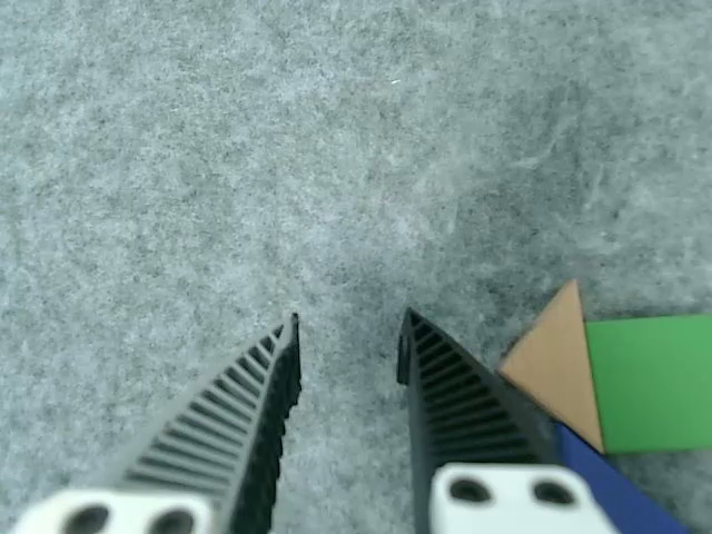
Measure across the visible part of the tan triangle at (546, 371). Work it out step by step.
Actual span ≈ 2.3 cm
Edge pixels: (506, 378), (590, 365)
Span in pixels = √((590 − 506)² + (378 − 365)²) = 85 px
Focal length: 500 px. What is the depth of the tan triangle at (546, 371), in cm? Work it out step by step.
Distance = focal length × actual span ÷ span in pixels = 500 × 2.3 ÷ 85 = 13.5 cm
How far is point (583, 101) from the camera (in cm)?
16.6
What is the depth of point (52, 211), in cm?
17.9
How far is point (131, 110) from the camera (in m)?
0.185
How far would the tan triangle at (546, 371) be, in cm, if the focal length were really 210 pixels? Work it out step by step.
Distance = focal length × actual span ÷ span in pixels = 210 × 2.3 ÷ 85 = 5.7 cm
